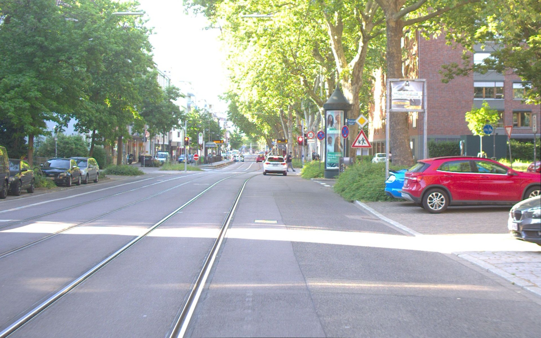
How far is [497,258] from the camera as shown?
49.2 feet

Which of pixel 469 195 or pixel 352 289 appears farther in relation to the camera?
pixel 469 195

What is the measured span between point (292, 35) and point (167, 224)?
149 feet

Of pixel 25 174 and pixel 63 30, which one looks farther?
pixel 63 30

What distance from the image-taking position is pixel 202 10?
3943cm

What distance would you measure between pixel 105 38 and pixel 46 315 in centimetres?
3548

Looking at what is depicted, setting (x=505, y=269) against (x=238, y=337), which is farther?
(x=505, y=269)

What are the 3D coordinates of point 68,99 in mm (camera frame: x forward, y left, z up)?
(45698, 9488, 3099)

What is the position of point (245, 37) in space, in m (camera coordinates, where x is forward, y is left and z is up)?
(70.45, 1.66, 9.26)

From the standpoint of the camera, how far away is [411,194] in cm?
2639

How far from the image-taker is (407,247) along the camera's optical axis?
16781 millimetres

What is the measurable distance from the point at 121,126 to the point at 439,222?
1610 inches

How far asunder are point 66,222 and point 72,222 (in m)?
0.15

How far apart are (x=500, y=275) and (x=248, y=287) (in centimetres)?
412

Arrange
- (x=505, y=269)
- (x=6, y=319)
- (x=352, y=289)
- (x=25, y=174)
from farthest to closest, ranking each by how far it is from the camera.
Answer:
(x=25, y=174)
(x=505, y=269)
(x=352, y=289)
(x=6, y=319)

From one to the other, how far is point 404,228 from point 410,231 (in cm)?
103

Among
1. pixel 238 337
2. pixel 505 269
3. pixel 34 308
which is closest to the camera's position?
pixel 238 337

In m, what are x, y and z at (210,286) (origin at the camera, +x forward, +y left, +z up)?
(10.97, 0.66, -1.36)

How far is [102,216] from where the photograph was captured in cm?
2265

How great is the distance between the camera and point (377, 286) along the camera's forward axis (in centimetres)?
1131

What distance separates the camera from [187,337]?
787 centimetres

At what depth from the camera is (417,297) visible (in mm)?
10747

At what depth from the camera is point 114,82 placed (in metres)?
61.1
